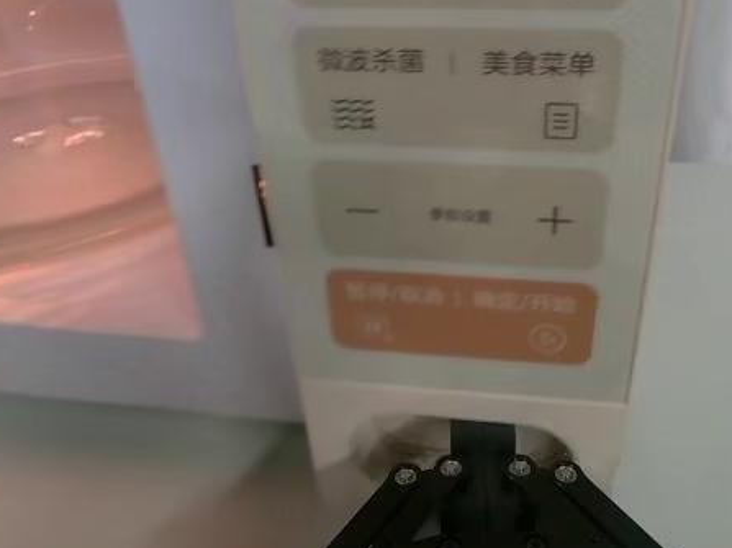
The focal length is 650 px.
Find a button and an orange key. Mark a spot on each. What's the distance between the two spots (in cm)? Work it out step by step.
Button: at (415, 444), depth ≈ 16.6 cm
Orange key: at (460, 318), depth ≈ 14.3 cm
Offset in the image plane ≈ 3.9 cm
Depth offset = 16.6 - 14.3 = 2.3 cm
Total distance = sqrt(offset in the image plane^2 + depth offset^2) = sqrt(3.9^2 + 2.3^2) = 4.5 cm
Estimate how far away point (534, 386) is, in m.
0.150
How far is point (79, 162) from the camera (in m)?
0.295
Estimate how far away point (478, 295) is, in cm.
13.9
